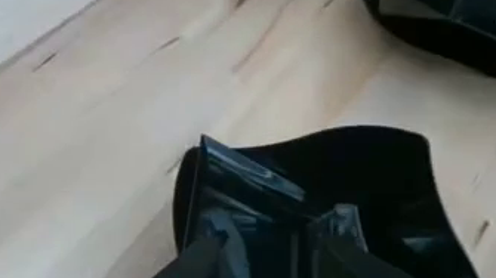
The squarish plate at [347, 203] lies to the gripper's right.
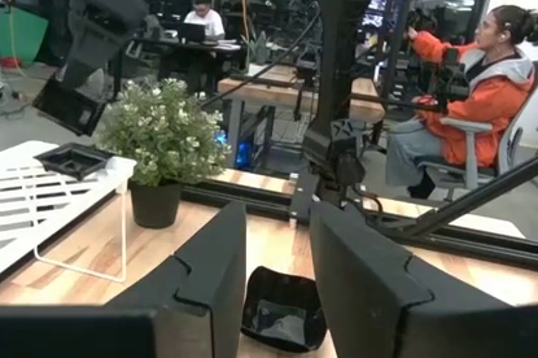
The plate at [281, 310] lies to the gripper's right.
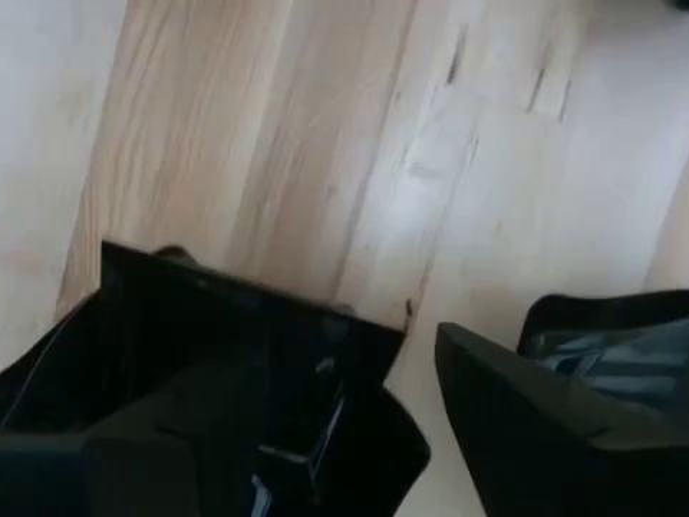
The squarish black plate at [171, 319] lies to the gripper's left.
